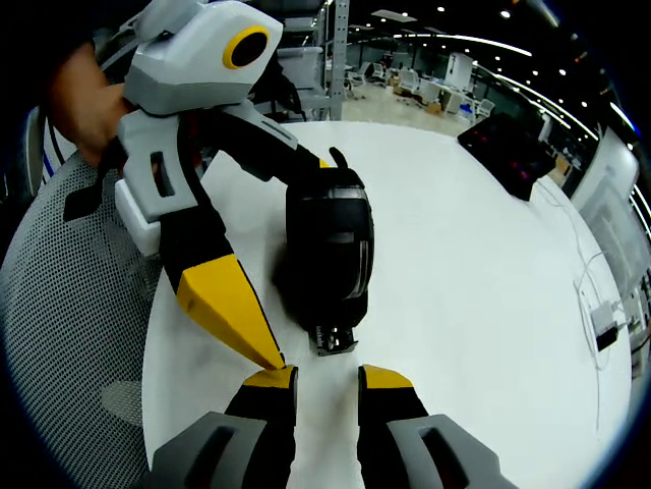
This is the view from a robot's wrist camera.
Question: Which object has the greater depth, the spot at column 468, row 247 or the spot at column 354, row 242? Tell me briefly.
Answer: Probably the spot at column 468, row 247.

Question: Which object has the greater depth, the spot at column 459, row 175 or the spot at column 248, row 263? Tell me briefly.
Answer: Probably the spot at column 459, row 175.

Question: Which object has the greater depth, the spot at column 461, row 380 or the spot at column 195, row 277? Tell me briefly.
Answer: Probably the spot at column 461, row 380.

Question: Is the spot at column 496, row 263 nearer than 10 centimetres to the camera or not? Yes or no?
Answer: No.

